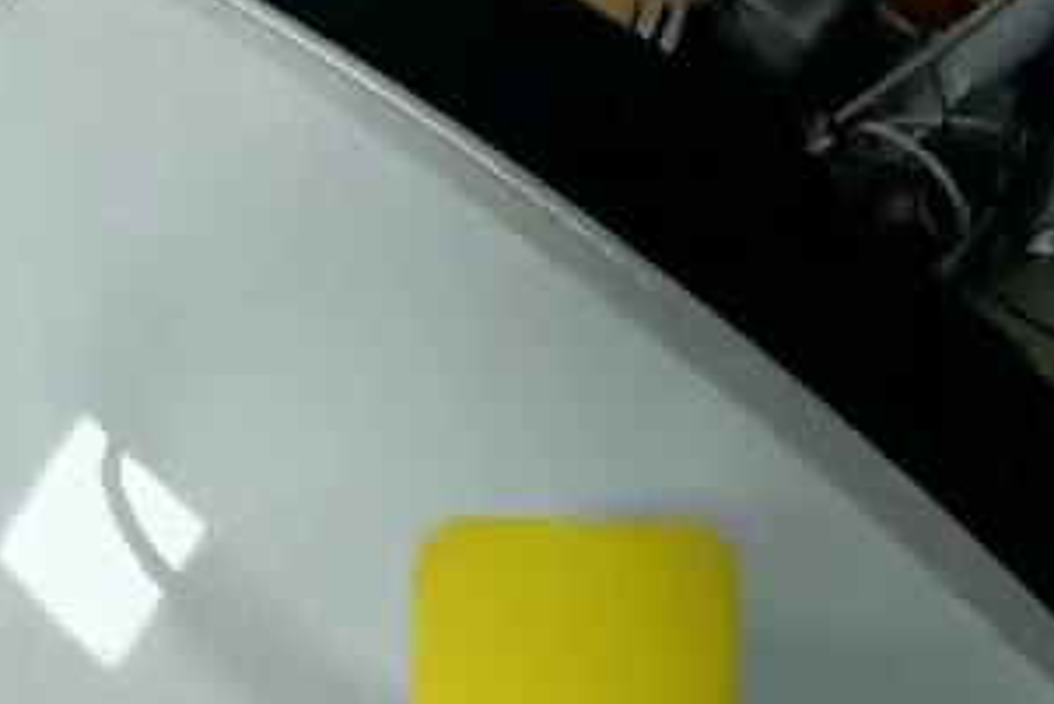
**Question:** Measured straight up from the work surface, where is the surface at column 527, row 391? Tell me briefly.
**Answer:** Measured up from the work surface, the surface at column 527, row 391 is at 0 mm.

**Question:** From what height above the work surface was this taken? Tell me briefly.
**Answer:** The camera is 184 mm above the work surface.

